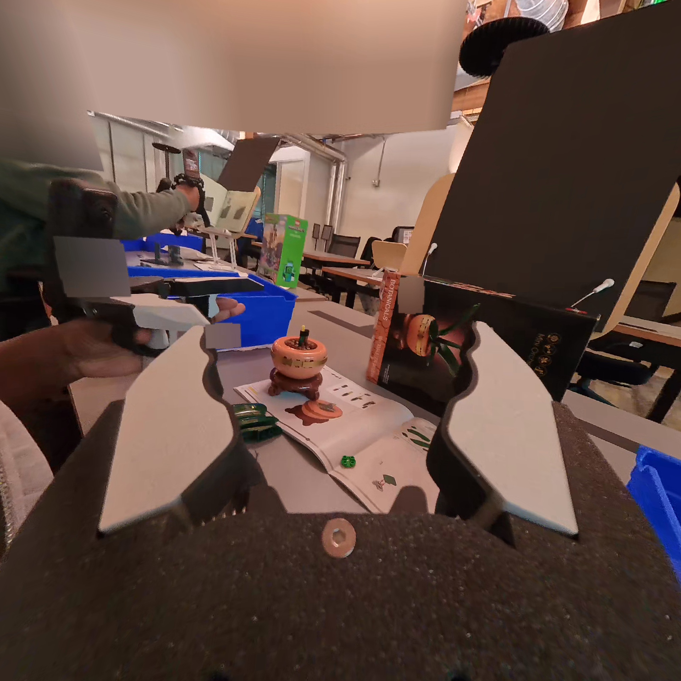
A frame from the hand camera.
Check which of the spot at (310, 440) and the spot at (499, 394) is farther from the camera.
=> The spot at (310, 440).
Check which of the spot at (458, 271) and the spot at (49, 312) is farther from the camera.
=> The spot at (49, 312).
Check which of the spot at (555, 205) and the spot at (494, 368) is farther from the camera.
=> The spot at (555, 205).
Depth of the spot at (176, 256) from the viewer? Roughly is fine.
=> Approximately 48 inches.
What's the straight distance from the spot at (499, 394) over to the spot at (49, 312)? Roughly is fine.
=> Approximately 35 inches.
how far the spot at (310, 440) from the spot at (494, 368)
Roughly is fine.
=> Approximately 10 inches.
